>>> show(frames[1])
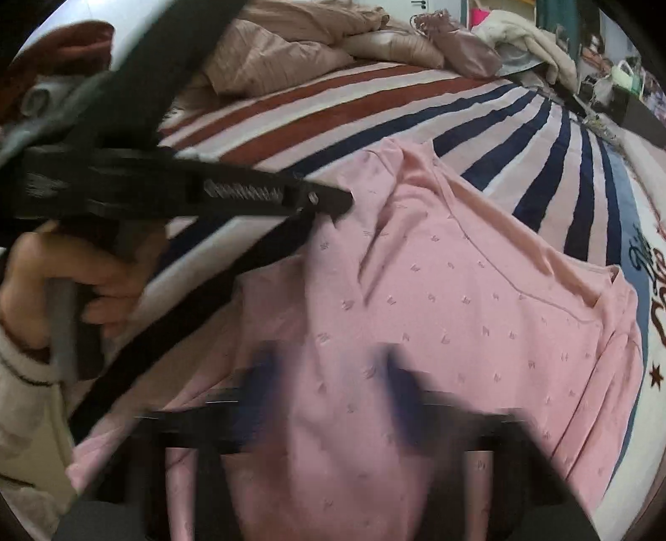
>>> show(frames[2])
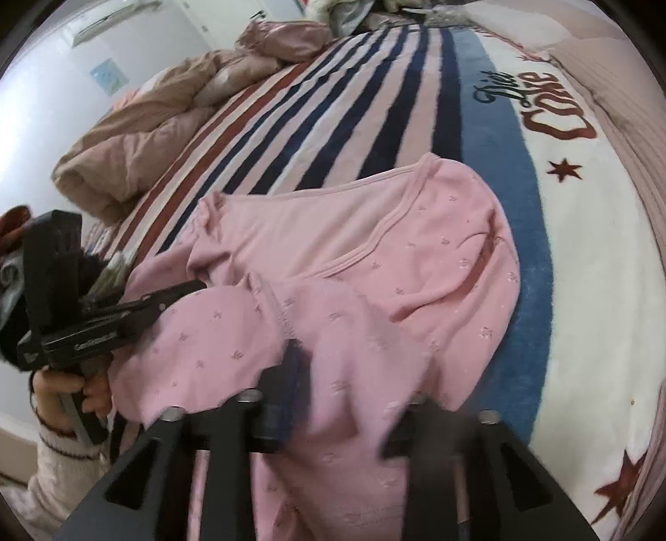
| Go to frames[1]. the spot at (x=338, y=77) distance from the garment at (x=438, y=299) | 59 cm. |
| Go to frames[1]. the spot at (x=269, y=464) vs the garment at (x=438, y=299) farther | The garment at (x=438, y=299). |
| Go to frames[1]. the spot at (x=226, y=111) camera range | 40 cm. |
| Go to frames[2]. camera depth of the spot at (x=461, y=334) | 12 cm. |
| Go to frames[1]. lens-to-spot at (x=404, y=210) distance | 19 cm. |
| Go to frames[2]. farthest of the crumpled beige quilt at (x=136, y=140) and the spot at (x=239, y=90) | The spot at (x=239, y=90). |
